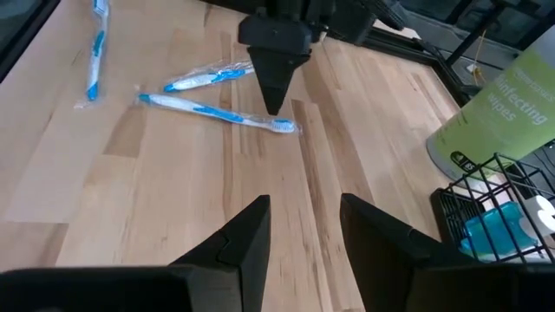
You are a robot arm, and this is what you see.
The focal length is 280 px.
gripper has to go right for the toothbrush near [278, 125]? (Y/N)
N
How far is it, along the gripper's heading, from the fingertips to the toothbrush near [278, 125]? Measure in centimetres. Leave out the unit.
25.0
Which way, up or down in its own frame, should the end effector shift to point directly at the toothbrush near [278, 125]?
down
